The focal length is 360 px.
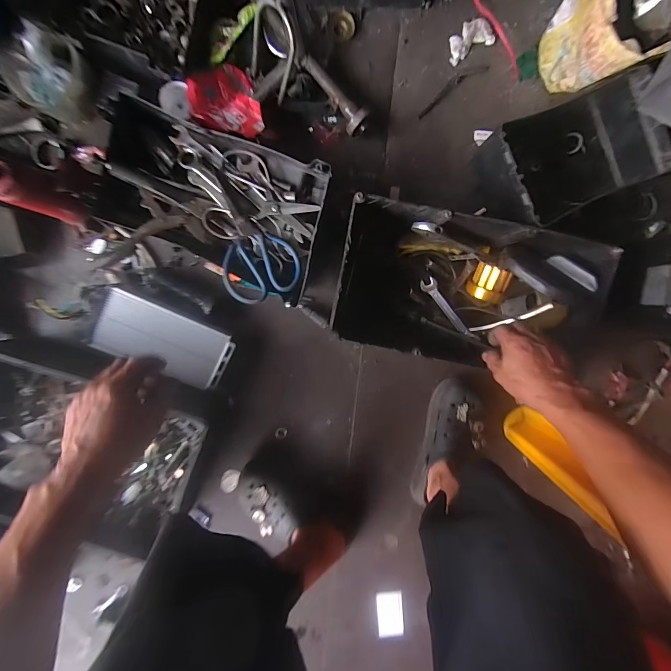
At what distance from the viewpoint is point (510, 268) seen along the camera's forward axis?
573 millimetres

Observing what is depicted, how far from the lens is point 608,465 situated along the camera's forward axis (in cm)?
30.9

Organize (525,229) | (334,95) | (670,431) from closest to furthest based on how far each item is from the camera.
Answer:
(525,229)
(334,95)
(670,431)

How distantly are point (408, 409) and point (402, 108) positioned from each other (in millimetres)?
542

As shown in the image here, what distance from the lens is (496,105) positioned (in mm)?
634

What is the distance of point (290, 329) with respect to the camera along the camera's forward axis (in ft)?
2.167

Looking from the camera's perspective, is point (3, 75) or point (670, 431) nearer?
point (3, 75)

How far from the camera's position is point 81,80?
566 millimetres

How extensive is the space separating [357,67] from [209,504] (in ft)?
2.788

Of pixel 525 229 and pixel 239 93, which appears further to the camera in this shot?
pixel 239 93

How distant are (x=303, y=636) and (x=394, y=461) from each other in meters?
0.395

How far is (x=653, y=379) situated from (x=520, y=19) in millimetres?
707

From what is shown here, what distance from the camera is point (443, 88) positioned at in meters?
0.622

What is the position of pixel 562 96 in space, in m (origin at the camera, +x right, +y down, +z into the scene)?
(0.386, -0.408, 0.612)

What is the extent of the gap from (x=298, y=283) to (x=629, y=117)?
55.7cm

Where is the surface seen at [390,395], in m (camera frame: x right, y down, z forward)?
(0.105, 0.114, 0.686)

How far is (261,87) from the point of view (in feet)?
1.924

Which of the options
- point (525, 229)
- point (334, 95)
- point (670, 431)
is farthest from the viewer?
point (670, 431)

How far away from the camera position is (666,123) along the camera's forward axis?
1.598 feet

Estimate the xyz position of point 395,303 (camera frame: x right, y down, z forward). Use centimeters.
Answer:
(10.1, -5.5, 60.9)

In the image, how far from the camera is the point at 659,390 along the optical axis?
0.674m

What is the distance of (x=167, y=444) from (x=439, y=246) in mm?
573
